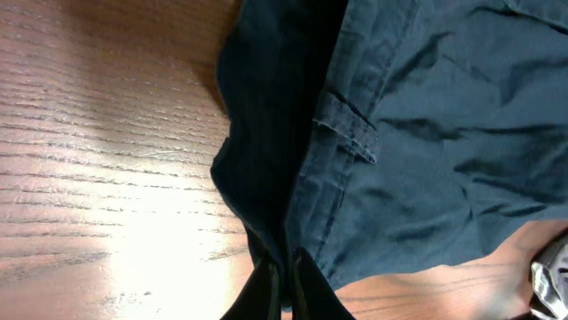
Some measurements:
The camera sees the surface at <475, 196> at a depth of 26.1cm.
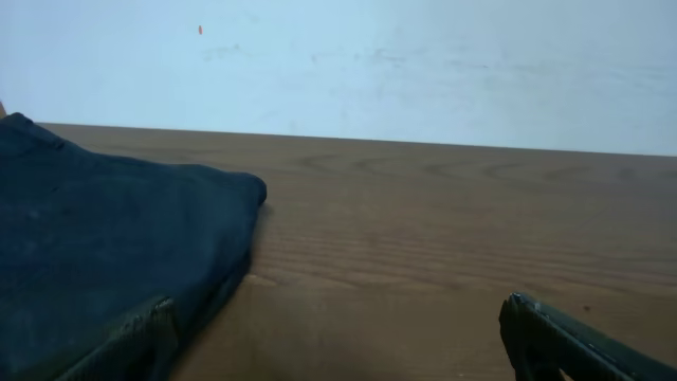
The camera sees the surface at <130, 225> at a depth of 25.8cm.
